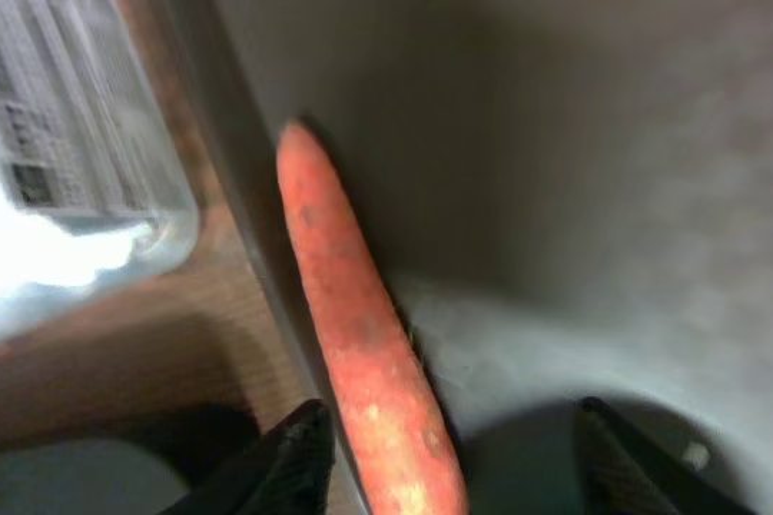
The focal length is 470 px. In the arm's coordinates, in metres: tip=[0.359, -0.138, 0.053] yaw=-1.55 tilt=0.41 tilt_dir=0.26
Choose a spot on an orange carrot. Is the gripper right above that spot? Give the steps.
Orange carrot: pixel (387, 402)
Spot straight below the gripper: (468, 351)
Error right in the image ≈ -0.021 m
Error up in the image ≈ -0.010 m
Image right, in the arm's axes = (cos(yaw), sin(yaw)) = (cos(-1.55), sin(-1.55)) = (0.021, -1.000)
Image up, in the arm's axes = (-sin(yaw), cos(yaw)) = (1.000, 0.021)
Move = error right * image right + error up * image up = -0.021 * (0.021, -1.000) + (-0.010) * (1.000, 0.021) = (-0.010, 0.021) m
New position = tip + move = (0.359, -0.138) + (-0.010, 0.021) = (0.349, -0.117) m
Distance to move = sqrt((-0.010)^2 + 0.021^2) = 0.023 m
Lined up (within 0.02 m)? 0.023 >= 0.02, so no
